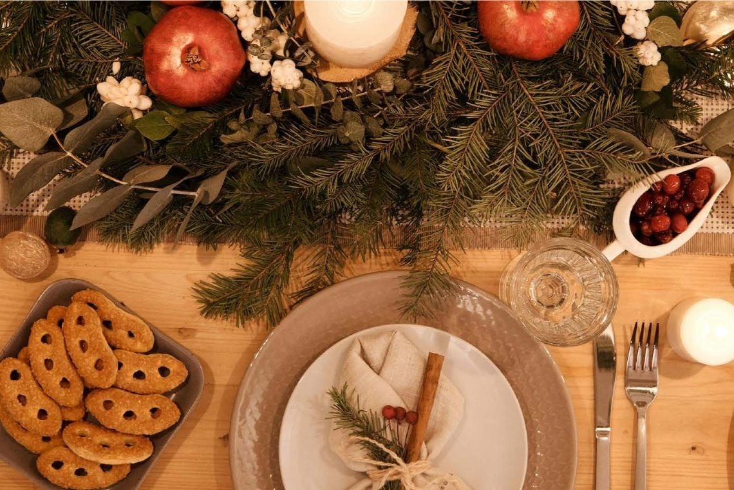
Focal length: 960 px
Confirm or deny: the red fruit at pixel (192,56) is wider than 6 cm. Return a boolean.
True
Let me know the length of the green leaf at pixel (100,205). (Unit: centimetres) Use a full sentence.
The object referred to as the green leaf at pixel (100,205) is roughly 6.2 cm long.
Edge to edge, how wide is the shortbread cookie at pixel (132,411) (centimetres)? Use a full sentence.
Edge to edge, the shortbread cookie at pixel (132,411) spans 3.5 cm.
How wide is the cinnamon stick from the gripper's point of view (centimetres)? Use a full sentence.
A gripper closing on the cinnamon stick needs an opening of about 1.3 cm.
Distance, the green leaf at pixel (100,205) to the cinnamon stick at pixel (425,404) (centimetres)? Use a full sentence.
A straight line from the green leaf at pixel (100,205) to the cinnamon stick at pixel (425,404) would be 32.8 cm long.
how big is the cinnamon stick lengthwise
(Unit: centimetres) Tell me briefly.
Along its longest axis, the cinnamon stick measures 9.8 cm.
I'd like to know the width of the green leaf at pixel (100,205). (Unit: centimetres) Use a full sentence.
The green leaf at pixel (100,205) has a width of 1.9 cm.
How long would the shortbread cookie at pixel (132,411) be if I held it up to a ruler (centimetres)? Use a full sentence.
The physical length of the shortbread cookie at pixel (132,411) comes to roughly 8.4 cm.
